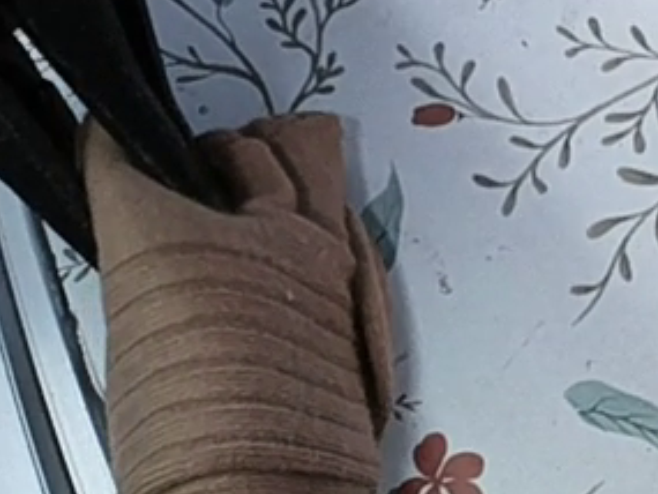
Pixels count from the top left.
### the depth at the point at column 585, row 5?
Roughly 18.6 cm from the viewpoint.

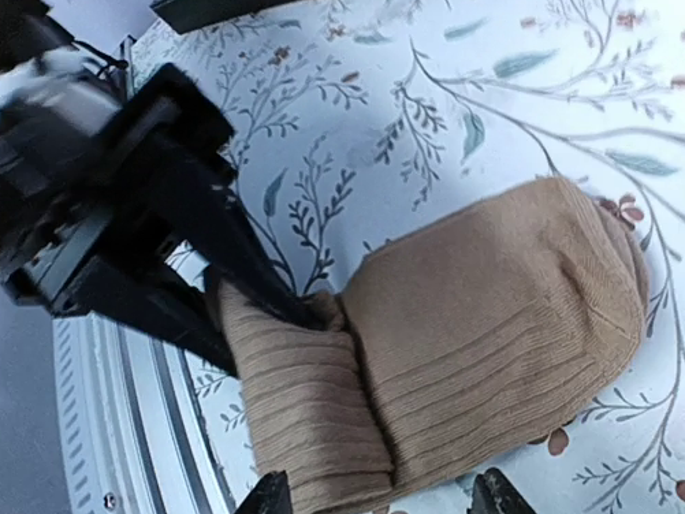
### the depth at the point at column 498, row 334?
Roughly 13.2 cm from the viewpoint.

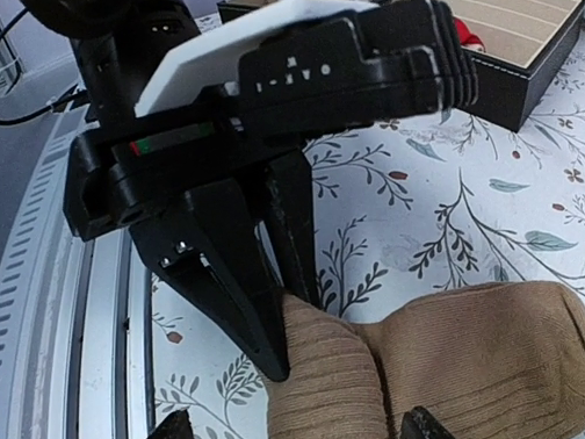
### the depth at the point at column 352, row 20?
Roughly 6.6 cm from the viewpoint.

